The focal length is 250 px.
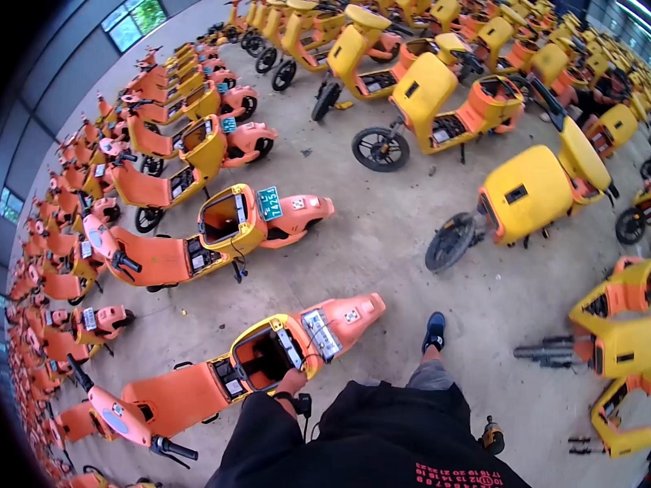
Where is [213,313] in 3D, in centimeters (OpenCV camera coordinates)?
(-74.3, 43.9, 148.0)

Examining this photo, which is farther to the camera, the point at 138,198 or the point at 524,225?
the point at 138,198

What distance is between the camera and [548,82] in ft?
3.09

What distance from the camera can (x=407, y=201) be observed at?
1.49 metres

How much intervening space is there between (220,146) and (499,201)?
1577mm

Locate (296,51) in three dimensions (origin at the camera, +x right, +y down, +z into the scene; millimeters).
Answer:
(-310, -1639, 1665)

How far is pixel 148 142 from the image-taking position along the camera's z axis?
1776 mm

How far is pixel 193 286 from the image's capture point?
157.5 centimetres

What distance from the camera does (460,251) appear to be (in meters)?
1.03

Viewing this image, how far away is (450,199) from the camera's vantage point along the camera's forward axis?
1.46 meters

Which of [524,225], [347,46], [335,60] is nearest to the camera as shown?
[524,225]

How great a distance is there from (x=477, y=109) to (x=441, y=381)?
1.45m

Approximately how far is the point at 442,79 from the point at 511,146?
1045mm

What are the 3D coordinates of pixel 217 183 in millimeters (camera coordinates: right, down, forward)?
(-866, -480, 1828)

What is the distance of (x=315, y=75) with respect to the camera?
2.07m

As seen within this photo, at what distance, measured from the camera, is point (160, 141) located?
5.966 ft

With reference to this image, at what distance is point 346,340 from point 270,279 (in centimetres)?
68.6

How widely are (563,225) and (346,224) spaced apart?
1.48 m

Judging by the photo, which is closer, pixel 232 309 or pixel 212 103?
pixel 232 309

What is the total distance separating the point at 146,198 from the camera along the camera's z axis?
1564 mm

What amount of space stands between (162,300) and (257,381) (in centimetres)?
124.0

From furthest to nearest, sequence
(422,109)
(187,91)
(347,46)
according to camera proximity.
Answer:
(187,91)
(347,46)
(422,109)

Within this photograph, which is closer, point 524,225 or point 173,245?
point 524,225
